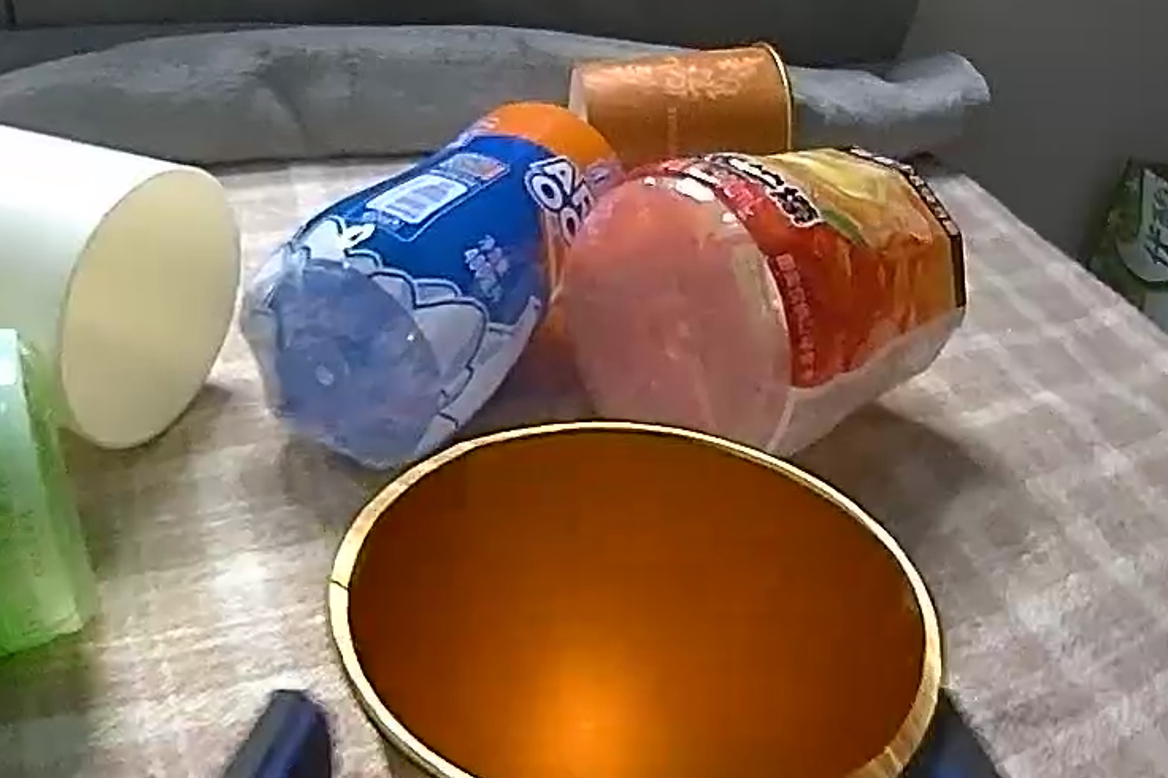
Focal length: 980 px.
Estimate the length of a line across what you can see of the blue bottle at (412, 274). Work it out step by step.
True size ≈ 6.2 cm
Edges: (309, 219), (530, 338)
Size in pixels = √((530 − 309)² + (338 − 219)²) = 251 px
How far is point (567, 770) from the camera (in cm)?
16.3
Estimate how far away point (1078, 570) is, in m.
0.27
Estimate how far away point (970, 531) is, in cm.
27.0
